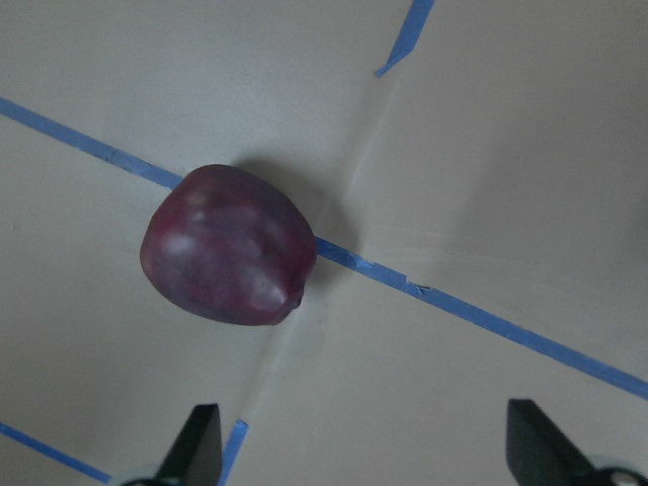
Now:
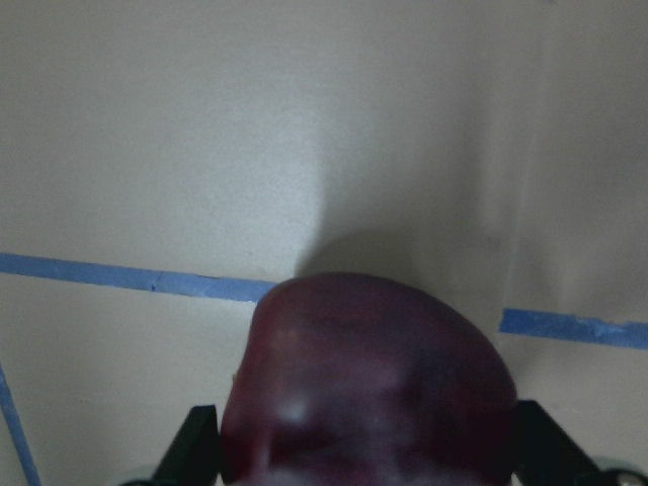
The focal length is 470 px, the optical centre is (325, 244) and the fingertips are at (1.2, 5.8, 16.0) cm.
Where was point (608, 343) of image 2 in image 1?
[361, 272]
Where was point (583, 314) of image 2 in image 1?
[354, 251]
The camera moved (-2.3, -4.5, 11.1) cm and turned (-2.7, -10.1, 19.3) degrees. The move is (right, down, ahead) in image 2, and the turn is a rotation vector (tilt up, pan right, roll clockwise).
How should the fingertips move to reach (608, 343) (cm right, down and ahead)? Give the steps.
Same point in image 1: (361, 272)
Lens distortion: small
Corrected for the turn = (361, 272) rotated by (2.7, 10.1, -19.3) degrees = (449, 223)
Shift in x = 449 - 608 = -159 px
Pixels from centre = 449 - 325 = 124 px
Depth = (focal length * move right - pixels from centre * move ahead) / shift = (470 * (-2.3) - 124 * 11.1) / (-159) = (-1081 - 1376.4) / (-159) = -2457.4 / (-159) = 15.5 cm
Right of the camera = (x - centre x) * depth / focal length = (608 - 325) * 15.5 / 470 = 9.3 cm
Down from the camera = (y - centre y) * depth / focal length = (343 - 244) * 15.5 / 470 = 3.3 cm
From the fingertips = (right, down, depth) - fingertips = (9.3, 3.3, 15.5) - (1.2, 5.8, 16.0) = (8.1, -2.5, -0.5) cm
If I closed now, would that point be between the fingertips? no
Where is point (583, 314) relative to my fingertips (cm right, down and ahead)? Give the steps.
Same point in image 1: (354, 251)
Lens distortion: small
Corrected for the turn = (354, 251) rotated by (2.7, 10.1, -19.3) degrees = (434, 205)
Shift in x = 434 - 583 = -149 px
Pixels from centre = 434 - 325 = 109 px
Depth = (focal length * move right - pixels from centre * move ahead) / shift = (470 * (-2.3) - 109 * 11.1) / (-149) = (-1081 - 1209.9) / (-149) = -2290.9 / (-149) = 15.4 cm
Right of the camera = (x - centre x) * depth / focal length = (583 - 325) * 15.4 / 470 = 8.5 cm
Down from the camera = (y - centre y) * depth / focal length = (314 - 244) * 15.4 / 470 = 2.3 cm
From the fingertips = (right, down, depth) - fingertips = (8.5, 2.3, 15.4) - (1.2, 5.8, 16.0) = (7.3, -3.5, -0.6) cm
If I closed now, would that point be between the fingertips? no
